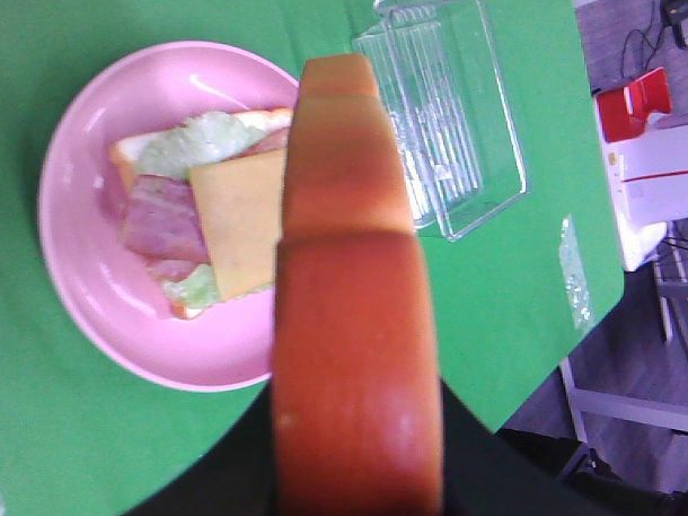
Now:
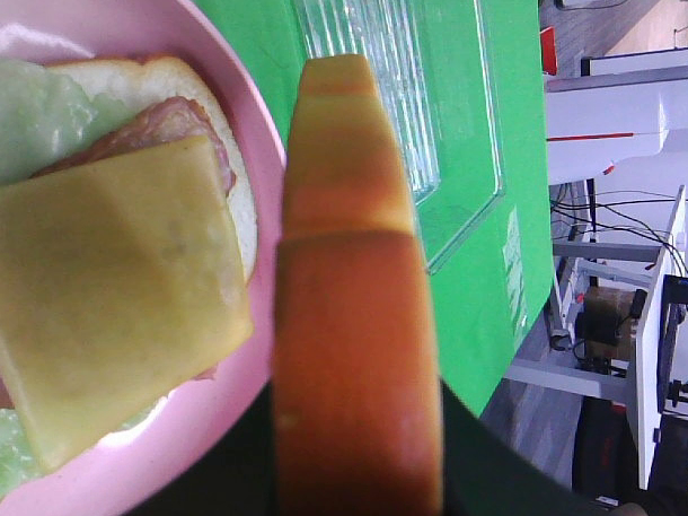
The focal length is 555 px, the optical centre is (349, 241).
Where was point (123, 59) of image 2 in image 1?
[262, 110]
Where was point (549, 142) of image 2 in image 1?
[665, 177]
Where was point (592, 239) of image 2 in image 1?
out of view
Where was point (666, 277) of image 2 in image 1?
out of view
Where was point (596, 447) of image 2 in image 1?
out of view
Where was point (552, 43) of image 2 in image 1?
[663, 82]
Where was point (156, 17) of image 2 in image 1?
[277, 88]
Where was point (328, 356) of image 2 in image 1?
moved
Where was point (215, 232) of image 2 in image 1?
hidden
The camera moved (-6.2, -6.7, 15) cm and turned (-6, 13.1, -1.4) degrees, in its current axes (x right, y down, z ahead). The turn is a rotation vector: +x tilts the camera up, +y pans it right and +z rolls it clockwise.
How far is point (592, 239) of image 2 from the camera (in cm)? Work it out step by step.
Match in image 1: out of view, so can't triangulate
Depth by eye ≈ 343.1 cm
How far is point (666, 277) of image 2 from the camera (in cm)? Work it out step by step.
Match in image 1: out of view, so can't triangulate
Depth by eye ≈ 197.7 cm
